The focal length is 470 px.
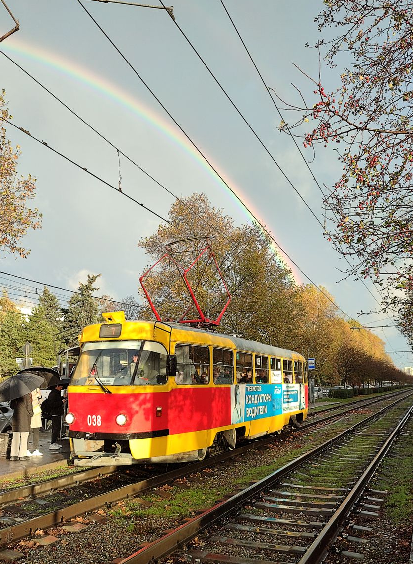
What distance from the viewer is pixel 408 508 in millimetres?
8043

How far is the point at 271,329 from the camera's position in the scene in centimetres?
3257

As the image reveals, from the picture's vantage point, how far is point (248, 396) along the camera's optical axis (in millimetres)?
13523

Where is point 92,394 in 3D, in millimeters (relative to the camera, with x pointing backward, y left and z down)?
(-9192, 2247, 2214)

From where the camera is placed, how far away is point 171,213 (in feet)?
113

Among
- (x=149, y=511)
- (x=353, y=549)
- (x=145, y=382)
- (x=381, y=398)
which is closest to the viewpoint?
(x=353, y=549)

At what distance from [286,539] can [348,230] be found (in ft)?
14.1

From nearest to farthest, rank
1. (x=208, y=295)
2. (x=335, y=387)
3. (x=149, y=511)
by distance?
(x=149, y=511), (x=208, y=295), (x=335, y=387)

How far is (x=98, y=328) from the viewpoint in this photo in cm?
1018

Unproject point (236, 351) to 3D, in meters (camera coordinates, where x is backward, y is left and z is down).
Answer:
(-12.99, -0.81, 1.92)

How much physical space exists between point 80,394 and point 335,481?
18.6 feet

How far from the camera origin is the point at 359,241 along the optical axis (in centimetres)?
650

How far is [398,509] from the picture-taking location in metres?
7.99

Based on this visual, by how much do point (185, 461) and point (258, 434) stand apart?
4960 mm

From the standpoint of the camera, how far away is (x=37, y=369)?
46.6 ft

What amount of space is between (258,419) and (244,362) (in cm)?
222

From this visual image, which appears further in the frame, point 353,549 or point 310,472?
point 310,472

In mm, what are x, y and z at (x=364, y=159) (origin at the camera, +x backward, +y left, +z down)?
(-6221, -2015, -1557)

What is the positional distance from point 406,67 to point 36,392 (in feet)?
37.4

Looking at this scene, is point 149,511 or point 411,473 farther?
point 411,473

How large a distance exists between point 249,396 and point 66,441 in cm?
609

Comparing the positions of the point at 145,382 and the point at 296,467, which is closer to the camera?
the point at 145,382

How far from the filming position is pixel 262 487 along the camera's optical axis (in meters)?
8.96
